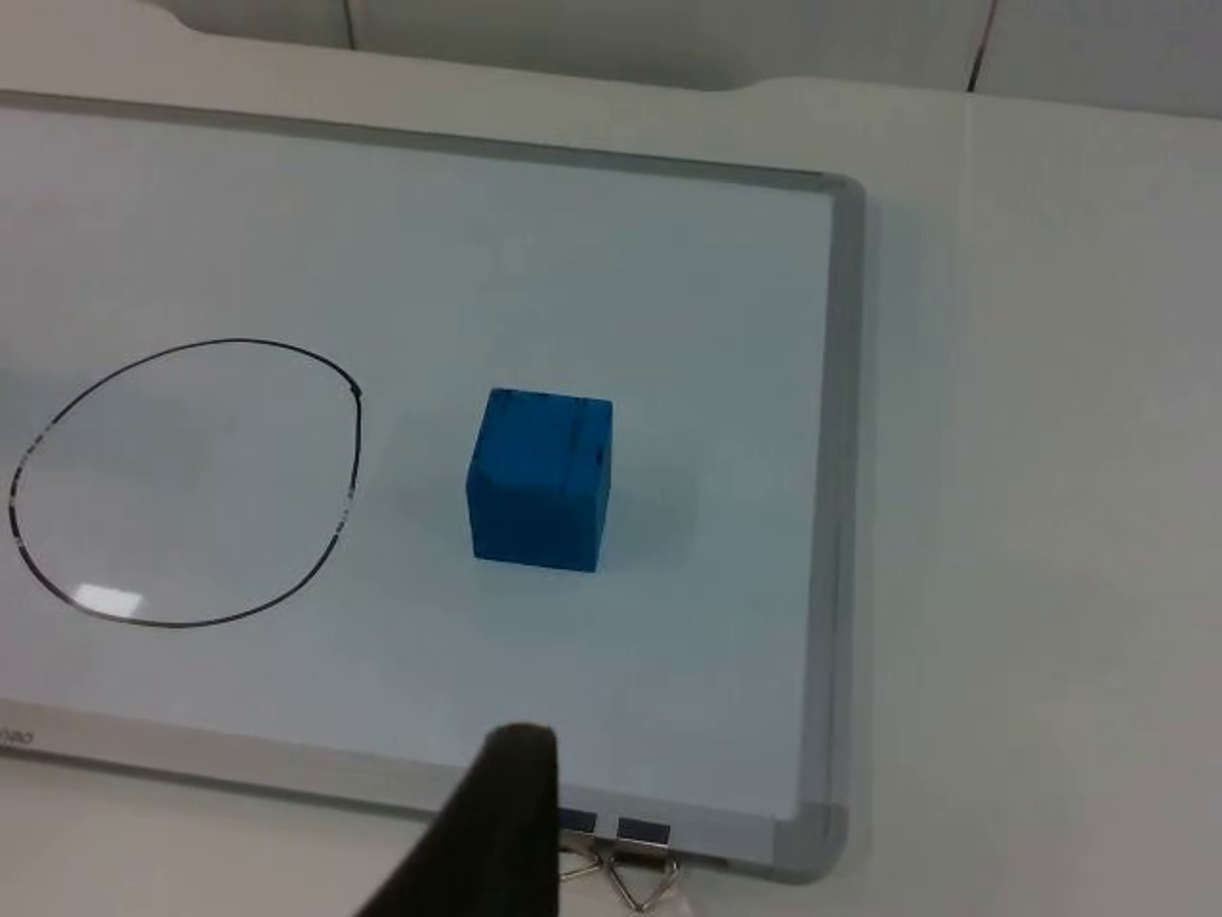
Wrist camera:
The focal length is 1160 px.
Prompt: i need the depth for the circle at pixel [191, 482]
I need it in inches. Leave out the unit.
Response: 19.7

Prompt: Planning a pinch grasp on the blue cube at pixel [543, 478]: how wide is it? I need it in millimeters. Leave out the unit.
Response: 53

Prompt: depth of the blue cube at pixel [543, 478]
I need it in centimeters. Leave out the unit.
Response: 43.4

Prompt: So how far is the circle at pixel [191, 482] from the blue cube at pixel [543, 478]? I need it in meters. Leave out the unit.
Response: 0.167

